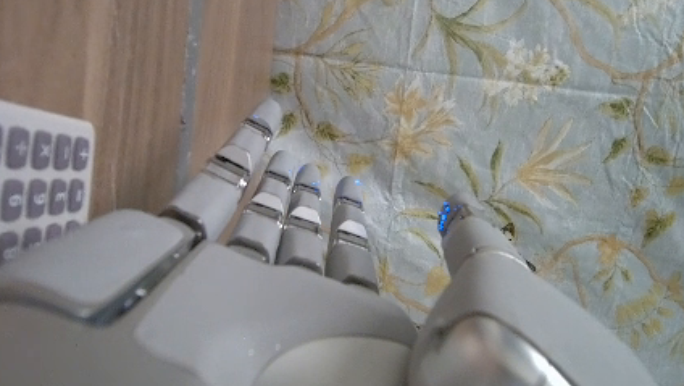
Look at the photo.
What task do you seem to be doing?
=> Possibly reaching toward the patterned fabric.
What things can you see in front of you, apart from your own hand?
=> A calculator, floral fabric and a wooden surface.
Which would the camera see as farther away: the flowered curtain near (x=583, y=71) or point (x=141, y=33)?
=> flowered curtain near (x=583, y=71)
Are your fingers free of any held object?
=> Yes, your fingers aren't holding anything.
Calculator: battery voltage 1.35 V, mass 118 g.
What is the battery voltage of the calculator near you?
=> The calculator's battery voltage is 1.35 V.
